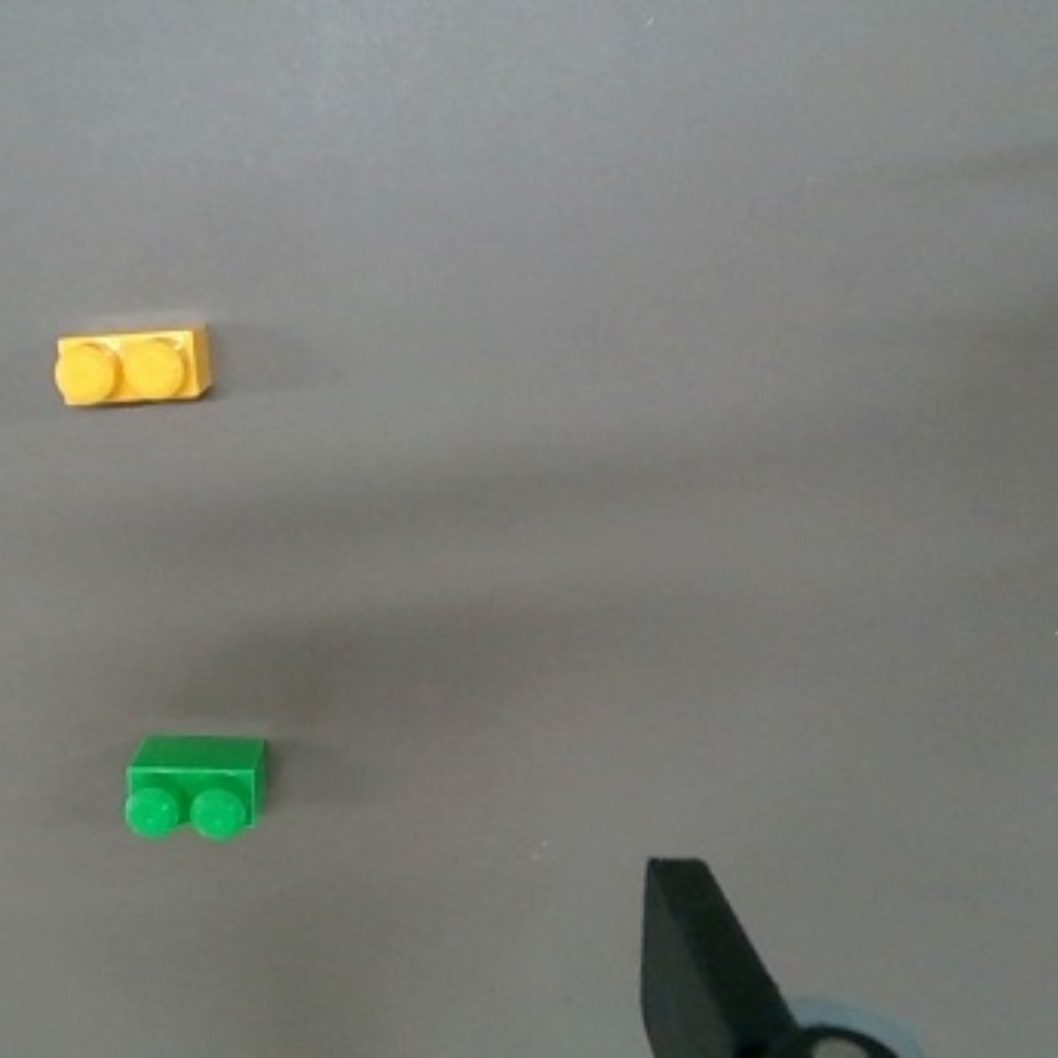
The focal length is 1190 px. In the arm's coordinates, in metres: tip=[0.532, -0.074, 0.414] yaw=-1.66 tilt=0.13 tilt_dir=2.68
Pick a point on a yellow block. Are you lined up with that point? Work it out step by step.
Yellow block: pixel (102, 366)
Spot straight below the gripper: (393, 380)
Offset right in the image ≈ -0.129 m
Offset up in the image ≈ 0.016 m
Image right, in the arm's axes = (cos(yaw), sin(yaw)) = (cos(-1.66), sin(-1.66)) = (-0.089, -0.996)
Image up, in the arm's axes = (-sin(yaw), cos(yaw)) = (0.996, -0.089)
Move = offset right * image right + offset up * image up = -0.129 * (-0.089, -0.996) + 0.016 * (0.996, -0.089) = (0.027, 0.127) m
Goal = tip + move = (0.532, -0.074) + (0.027, 0.127) = (0.559, 0.053) m
Distance to move = sqrt(0.027^2 + 0.127^2) = 0.130 m
Lined up (within 0.02 m)? 0.130 >= 0.02, so no
